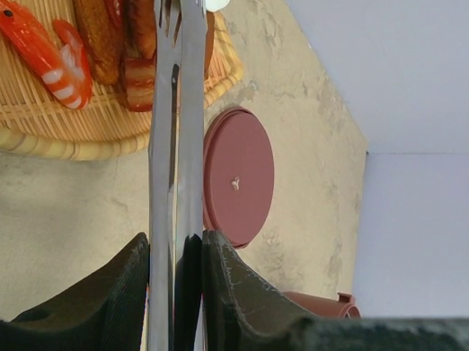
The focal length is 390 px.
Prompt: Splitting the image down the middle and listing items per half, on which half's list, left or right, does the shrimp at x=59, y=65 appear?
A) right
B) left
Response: B

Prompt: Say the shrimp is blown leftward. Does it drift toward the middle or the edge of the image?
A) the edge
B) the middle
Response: A

